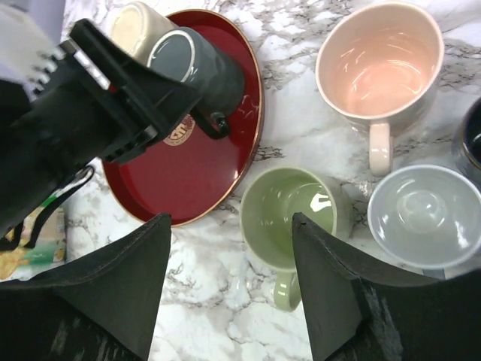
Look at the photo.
With only the camera's flash lighting them and equally reflective surfaces, which should I tell someone will look dimmer, the task mug @ (467, 141) or the green mug @ (286, 191)?
=> the green mug
Measuring in pixels up from the bottom edge of the photo, is the task mug @ (467, 141) at a lesser height than the cream mug @ (379, 59)?
=> yes
Suppose the photo is turned upside down. Does the cream mug @ (379, 59) end up nearer the top than the task mug @ (467, 141)?
=> no
Does moving the task mug @ (467, 141) a short way to the left in the image take it farther from the cream mug @ (379, 59)?
=> no
To make the task mug @ (467, 141)'s bounding box enclose the cream mug @ (379, 59) as well, do you extend it on the left or right side?
=> left
